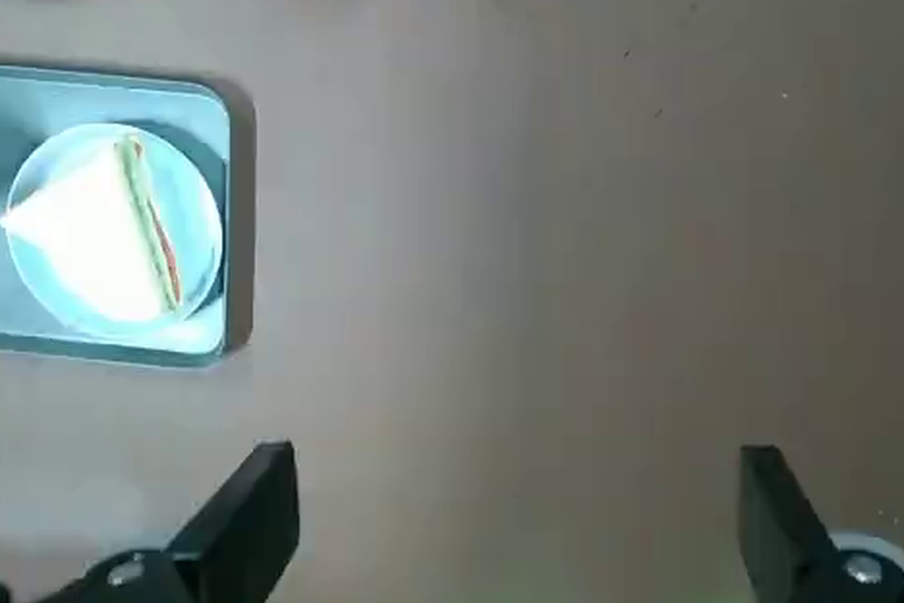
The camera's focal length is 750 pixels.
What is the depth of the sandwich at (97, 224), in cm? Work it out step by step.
Physical span ≈ 13.6 cm
Opposite edges: (64, 174), (159, 317)
Span in pixels = √((159 - 64)² + (317 - 174)²) = 172 px
Distance from the camera = focal length × physical span / span in pixels = 750 × 13.6 / 172 = 59.3 cm
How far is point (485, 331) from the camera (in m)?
0.652
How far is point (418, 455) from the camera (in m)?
0.672
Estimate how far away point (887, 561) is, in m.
0.100
